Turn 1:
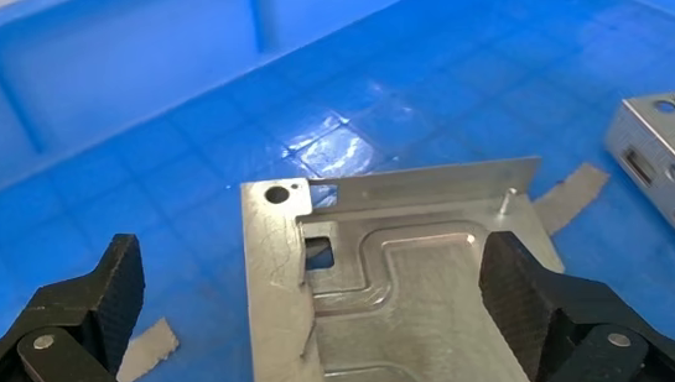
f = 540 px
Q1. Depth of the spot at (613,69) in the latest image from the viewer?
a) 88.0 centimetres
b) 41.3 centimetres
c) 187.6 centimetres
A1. b

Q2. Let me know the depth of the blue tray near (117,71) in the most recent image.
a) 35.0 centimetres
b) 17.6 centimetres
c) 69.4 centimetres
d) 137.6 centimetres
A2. a

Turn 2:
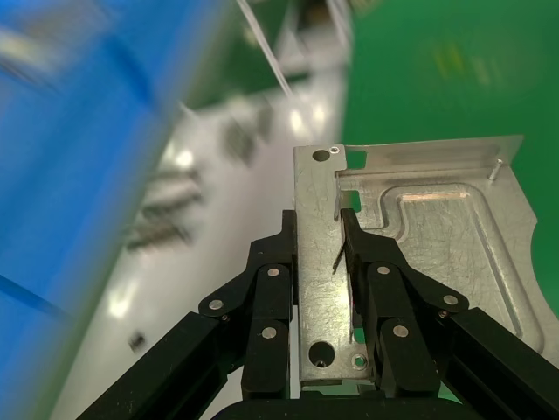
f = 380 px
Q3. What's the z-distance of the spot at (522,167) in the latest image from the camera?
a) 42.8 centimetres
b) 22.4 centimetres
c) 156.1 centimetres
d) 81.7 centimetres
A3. a

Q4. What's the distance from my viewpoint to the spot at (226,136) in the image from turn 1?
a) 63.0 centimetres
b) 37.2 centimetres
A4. b

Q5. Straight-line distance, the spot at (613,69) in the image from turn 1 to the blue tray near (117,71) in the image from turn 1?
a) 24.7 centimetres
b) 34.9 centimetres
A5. b

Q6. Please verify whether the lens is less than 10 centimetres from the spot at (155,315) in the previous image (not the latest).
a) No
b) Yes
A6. a

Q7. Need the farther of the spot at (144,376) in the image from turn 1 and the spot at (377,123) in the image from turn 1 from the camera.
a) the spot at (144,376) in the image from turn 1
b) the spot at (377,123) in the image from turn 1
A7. b

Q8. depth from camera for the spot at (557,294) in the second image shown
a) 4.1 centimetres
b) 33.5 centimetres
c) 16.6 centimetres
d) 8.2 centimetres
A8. b

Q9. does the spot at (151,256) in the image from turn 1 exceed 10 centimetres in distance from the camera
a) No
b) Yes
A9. b

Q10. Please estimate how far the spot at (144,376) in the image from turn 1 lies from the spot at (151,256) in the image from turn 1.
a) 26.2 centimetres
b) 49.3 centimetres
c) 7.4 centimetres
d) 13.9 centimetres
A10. c

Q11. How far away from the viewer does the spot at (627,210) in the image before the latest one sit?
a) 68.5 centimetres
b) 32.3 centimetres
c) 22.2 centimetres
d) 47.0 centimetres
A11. b

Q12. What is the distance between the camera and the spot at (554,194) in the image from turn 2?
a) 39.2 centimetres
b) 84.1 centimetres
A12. a

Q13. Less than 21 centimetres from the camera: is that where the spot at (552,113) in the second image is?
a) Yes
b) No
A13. b

